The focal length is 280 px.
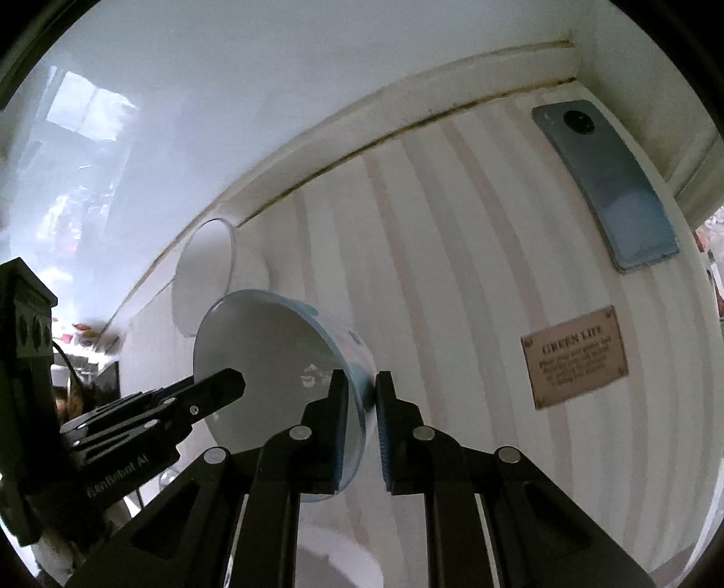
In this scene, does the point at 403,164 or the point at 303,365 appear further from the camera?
the point at 403,164

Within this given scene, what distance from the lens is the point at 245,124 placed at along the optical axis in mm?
177

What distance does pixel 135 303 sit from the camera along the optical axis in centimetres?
39.3

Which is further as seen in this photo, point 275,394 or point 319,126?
point 319,126

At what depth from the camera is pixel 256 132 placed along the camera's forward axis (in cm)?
18.8

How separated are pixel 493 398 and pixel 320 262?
0.165 meters

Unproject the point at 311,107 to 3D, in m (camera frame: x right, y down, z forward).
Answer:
(-0.039, -0.159, 0.179)

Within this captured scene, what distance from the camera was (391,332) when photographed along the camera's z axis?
0.190 meters

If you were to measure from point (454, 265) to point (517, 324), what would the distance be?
0.187 ft

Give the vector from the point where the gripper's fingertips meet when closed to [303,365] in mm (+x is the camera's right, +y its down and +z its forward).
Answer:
(-36, 0, 37)

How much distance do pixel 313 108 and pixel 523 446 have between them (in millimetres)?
286

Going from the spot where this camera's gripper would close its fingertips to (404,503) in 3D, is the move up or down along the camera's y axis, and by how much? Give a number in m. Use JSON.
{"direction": "down", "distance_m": 0.105}

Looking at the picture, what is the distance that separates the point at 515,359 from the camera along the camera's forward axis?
150 mm

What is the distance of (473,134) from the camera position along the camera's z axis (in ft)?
0.592

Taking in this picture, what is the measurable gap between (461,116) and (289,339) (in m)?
0.223

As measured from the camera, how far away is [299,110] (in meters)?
0.178

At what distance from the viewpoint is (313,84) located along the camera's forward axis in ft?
0.516

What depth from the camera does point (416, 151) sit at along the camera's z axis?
0.660 ft

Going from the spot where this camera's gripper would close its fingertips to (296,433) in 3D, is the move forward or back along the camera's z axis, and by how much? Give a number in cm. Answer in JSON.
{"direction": "back", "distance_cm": 5.6}

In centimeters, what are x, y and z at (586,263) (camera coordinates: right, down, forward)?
(14.4, -2.7, 13.4)

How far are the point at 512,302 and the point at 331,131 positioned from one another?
0.194 m

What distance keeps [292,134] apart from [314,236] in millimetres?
95

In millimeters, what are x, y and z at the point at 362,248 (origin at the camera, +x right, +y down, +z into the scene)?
(1, -44, 211)

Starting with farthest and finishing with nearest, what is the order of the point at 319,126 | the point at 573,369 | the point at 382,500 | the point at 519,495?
the point at 319,126, the point at 382,500, the point at 573,369, the point at 519,495

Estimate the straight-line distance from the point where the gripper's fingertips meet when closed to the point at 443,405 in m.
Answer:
0.069

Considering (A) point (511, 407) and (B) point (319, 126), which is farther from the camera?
(B) point (319, 126)

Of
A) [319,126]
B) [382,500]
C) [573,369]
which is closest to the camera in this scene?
[573,369]
